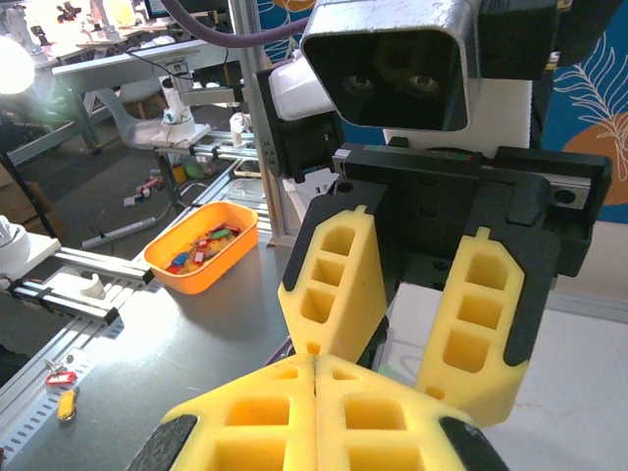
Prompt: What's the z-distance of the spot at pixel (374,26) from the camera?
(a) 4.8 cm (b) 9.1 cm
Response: b

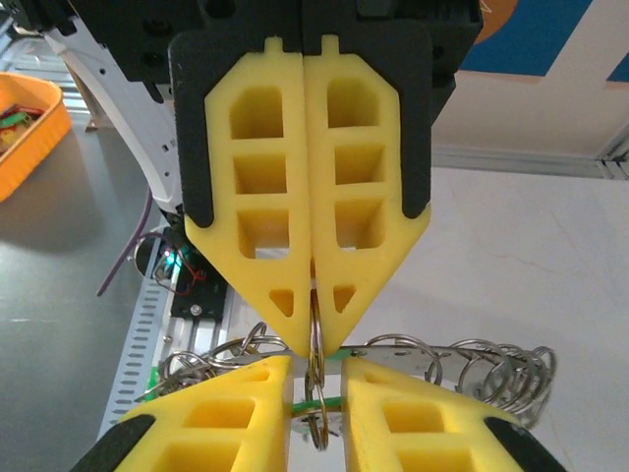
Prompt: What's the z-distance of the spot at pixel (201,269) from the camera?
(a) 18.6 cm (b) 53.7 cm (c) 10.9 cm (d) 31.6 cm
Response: b

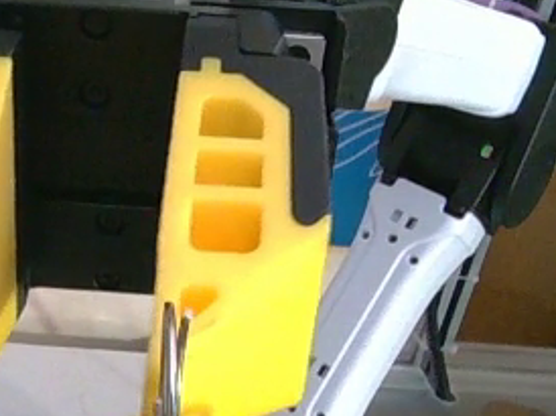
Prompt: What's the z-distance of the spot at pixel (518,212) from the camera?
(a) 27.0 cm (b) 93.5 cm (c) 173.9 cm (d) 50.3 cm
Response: d

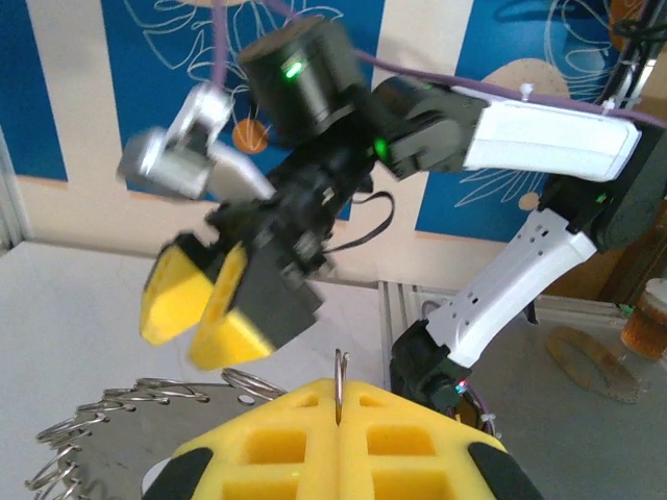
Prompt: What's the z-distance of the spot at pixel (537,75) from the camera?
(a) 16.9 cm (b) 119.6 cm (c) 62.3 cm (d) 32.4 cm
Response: c

